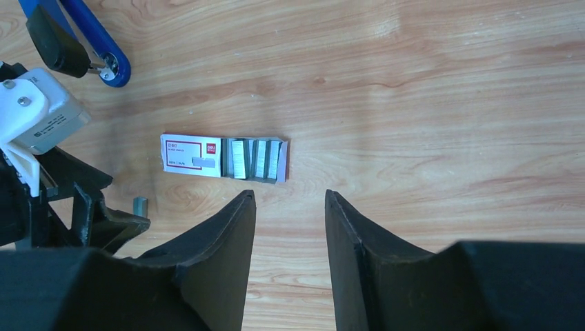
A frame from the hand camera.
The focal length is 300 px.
<question>For the blue stapler, what's the left/right correction for the gripper?</question>
<answer>Left 18.8 cm</answer>
<question>What depth does the camera see the blue stapler at?</question>
<answer>About 25.1 cm</answer>
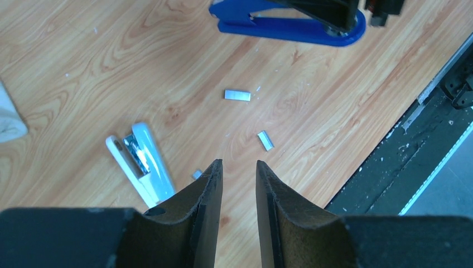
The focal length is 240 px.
<question>For the stapler at (135, 152), what's the left/right correction for the gripper?</question>
<answer>Left 12.8 cm</answer>
<question>What depth does the camera see the stapler at (135, 152) at?</question>
<answer>About 29.4 cm</answer>
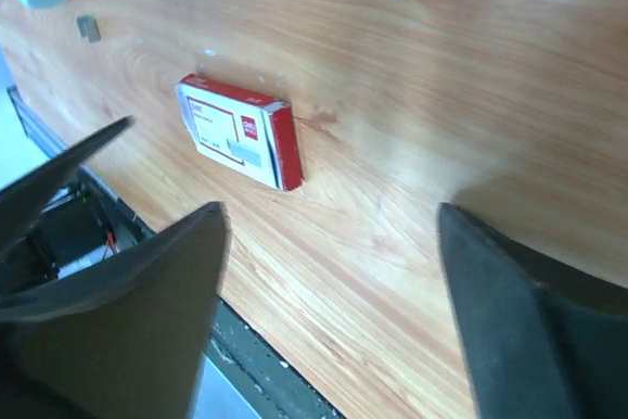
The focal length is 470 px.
<question>For the red-and-white box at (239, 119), what's the left/right correction for the gripper?</question>
<answer>Left 3.7 cm</answer>
<question>What depth does the camera see the red-and-white box at?</question>
<answer>About 20.0 cm</answer>
